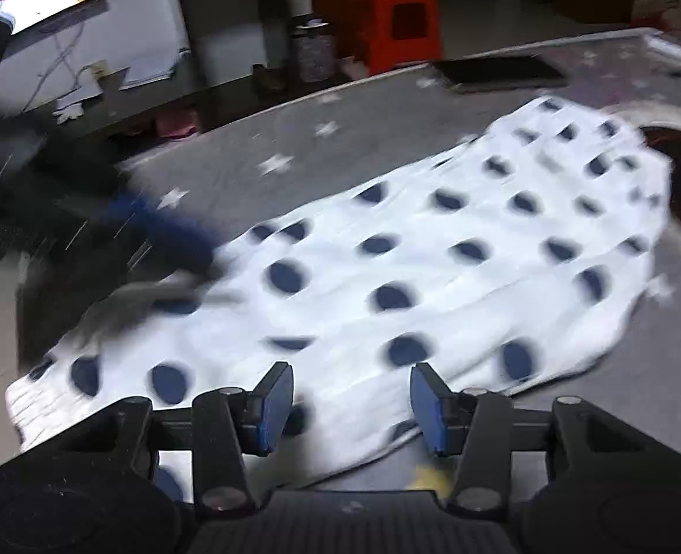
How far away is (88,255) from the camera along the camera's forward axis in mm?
148

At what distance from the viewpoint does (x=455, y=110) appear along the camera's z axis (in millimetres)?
389

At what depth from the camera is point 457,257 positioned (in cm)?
24.8

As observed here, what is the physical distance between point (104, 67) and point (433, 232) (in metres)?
1.91

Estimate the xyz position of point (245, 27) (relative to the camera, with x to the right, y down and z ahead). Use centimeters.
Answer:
(-42.2, -108.6, 164.0)

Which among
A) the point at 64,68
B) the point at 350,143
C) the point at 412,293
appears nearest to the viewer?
the point at 412,293

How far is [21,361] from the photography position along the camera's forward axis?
23.0 centimetres

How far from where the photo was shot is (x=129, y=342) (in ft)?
0.65

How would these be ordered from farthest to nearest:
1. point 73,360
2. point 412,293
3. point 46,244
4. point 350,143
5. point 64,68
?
point 64,68
point 350,143
point 412,293
point 73,360
point 46,244

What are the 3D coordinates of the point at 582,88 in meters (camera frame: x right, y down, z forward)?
(0.293, -0.227, 0.428)

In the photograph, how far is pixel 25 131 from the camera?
17.0cm

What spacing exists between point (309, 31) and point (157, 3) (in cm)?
67.9

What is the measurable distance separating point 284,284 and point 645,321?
8.71 inches

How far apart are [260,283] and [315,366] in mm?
60

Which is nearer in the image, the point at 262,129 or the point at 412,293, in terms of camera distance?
the point at 412,293

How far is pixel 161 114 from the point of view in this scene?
1327 mm

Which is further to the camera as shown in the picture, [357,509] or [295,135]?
[295,135]

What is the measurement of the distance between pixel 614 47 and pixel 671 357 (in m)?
0.62

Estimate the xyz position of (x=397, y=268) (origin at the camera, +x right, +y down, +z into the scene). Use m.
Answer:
(0.032, -0.005, 0.244)

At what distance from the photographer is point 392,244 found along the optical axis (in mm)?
259

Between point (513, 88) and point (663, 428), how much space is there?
0.38 metres

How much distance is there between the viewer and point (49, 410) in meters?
0.16
